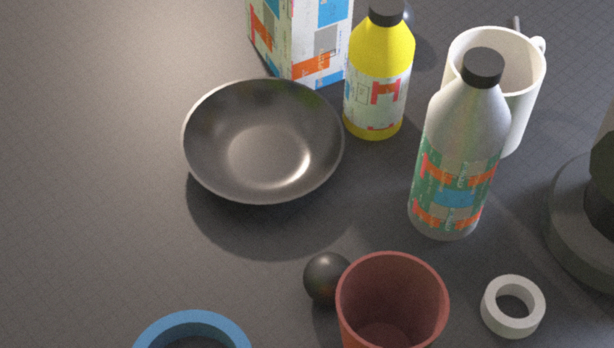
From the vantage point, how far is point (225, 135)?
778 mm

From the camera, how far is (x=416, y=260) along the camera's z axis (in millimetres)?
600

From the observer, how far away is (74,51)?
2.779ft

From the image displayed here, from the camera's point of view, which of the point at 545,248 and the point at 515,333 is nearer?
the point at 515,333

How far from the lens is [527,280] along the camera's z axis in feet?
2.210

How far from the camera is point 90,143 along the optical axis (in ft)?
2.541

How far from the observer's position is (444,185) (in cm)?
65.6

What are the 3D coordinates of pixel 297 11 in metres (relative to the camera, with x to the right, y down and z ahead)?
(-0.008, -0.144, 0.724)

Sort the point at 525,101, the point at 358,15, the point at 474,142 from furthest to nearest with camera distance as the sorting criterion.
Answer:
the point at 358,15, the point at 525,101, the point at 474,142

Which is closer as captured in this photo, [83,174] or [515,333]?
[515,333]

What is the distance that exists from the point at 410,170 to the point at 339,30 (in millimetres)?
147

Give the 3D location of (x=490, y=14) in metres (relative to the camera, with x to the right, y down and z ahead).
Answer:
(0.201, -0.175, 0.893)

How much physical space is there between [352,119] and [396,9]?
129 mm

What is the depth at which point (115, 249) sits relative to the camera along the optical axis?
70.6cm

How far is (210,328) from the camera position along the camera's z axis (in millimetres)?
644

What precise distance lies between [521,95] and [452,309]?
19.2 centimetres

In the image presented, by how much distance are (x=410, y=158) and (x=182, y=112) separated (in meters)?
0.227

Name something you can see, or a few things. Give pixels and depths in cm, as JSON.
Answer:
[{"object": "bottle", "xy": [460, 148], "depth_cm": 61.6}]
